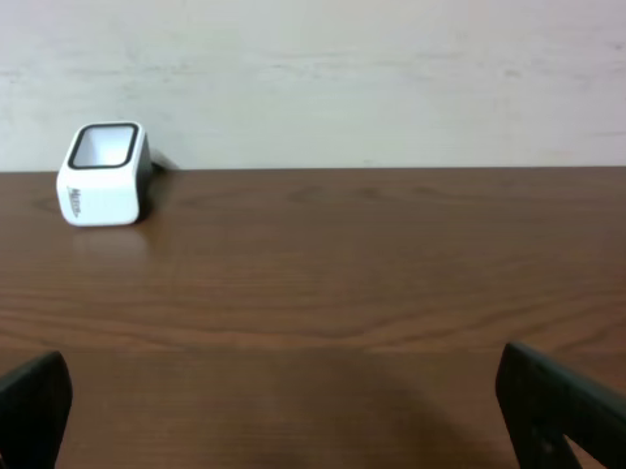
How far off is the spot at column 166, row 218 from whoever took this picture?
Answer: 48.8 cm.
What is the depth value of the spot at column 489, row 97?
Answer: 56.1 cm.
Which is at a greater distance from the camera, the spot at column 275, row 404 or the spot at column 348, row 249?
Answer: The spot at column 348, row 249.
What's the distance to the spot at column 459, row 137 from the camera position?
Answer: 58.8 cm.
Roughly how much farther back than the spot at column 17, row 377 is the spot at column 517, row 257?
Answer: 35.9 cm.
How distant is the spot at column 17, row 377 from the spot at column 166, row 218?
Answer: 43.3 cm.
